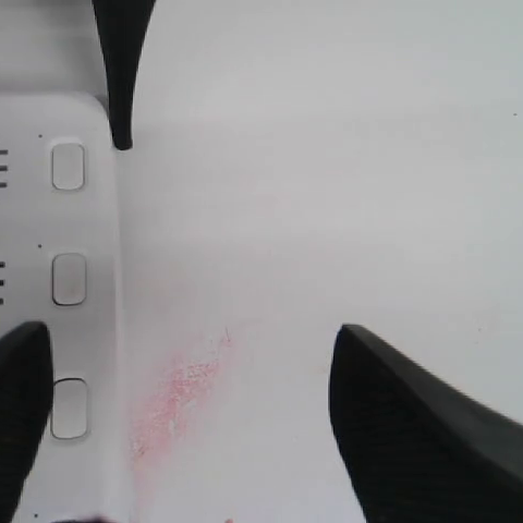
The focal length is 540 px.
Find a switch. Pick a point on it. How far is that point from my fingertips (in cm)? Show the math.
Where the fingertips would meet: at (191, 389), depth ≈ 12.0 cm
Switch: at (68, 406), depth ≈ 17.4 cm
Ahead = object depth - fingertip depth = 17.4 - 12.0 = 5.4 cm
Right of the fingertips ≈ -3.9 cm
Down from the fingertips ≈ 2.1 cm
Distance = √(ahead² + right² + down²) = √(5.4² + (-3.9)² + 2.1²) = 7.0 cm
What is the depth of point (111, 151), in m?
0.203
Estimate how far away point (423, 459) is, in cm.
8.0
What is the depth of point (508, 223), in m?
0.231
